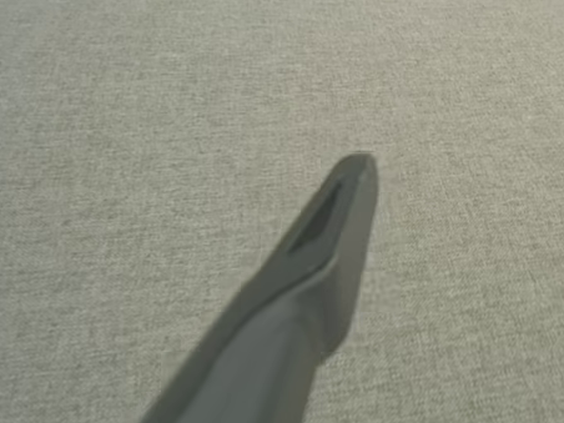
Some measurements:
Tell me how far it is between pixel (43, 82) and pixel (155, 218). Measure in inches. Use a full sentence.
The 3D distance between pixel (43, 82) and pixel (155, 218) comes to 3.8 in.
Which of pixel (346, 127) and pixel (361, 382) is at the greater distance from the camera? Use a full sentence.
Of pixel (346, 127) and pixel (361, 382), the one sitting further away is pixel (346, 127).
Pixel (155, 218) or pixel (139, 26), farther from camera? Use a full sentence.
Of pixel (155, 218) and pixel (139, 26), the one with the larger depth is pixel (139, 26).
